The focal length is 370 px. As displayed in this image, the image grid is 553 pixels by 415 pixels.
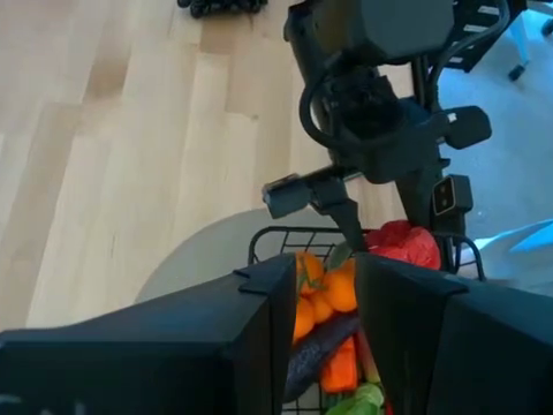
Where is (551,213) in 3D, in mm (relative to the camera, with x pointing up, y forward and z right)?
(-30, 1683, 1287)

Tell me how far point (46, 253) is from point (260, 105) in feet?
1.097

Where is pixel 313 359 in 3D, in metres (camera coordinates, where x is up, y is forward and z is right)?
(-0.153, 0.373, 0.038)

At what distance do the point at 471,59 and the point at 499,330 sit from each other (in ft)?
3.157

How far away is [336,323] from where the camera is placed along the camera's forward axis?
379 mm

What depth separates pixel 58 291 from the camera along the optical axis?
0.424m

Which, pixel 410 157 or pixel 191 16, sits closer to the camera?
pixel 410 157

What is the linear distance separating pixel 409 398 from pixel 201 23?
0.625 metres

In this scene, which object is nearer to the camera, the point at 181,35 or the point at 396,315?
the point at 396,315

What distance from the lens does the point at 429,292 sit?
2.67 inches

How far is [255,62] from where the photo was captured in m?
0.573

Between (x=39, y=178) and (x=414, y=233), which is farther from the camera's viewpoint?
(x=39, y=178)

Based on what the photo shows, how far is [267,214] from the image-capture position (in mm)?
485

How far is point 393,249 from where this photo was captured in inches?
12.51

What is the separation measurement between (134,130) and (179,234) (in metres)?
0.160

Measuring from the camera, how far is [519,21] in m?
2.053

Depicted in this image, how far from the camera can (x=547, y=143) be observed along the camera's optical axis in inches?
72.45

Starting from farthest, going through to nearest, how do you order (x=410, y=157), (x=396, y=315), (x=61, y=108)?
(x=61, y=108) > (x=410, y=157) > (x=396, y=315)

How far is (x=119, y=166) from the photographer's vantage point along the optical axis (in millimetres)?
486

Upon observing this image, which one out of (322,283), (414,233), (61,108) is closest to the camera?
(414,233)

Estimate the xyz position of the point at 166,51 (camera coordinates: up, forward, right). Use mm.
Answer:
(232, 561, -163)

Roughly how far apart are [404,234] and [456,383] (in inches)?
11.10

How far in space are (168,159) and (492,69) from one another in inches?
82.56
